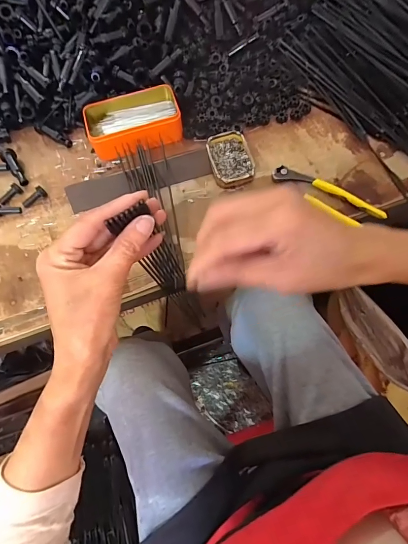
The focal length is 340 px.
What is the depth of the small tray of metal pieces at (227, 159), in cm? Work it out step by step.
Edge pixels: (222, 133), (238, 186)
Real size ≈ 8.5 cm
Size in the image = sqrt((238 - 222)^2 + (186 - 133)^2) = 55 px
Depth = focal length * real size / size in the image = 340 * 8.5 / 55 = 52.5 cm
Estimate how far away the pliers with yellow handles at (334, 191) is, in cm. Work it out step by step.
Edge pixels: (282, 165), (377, 218)
Real size ≈ 15.4 cm
Size in the image = sqrt((377 - 282)^2 + (218 - 165)^2) = 109 px
Depth = focal length * real size / size in the image = 340 * 15.4 / 109 = 48.0 cm
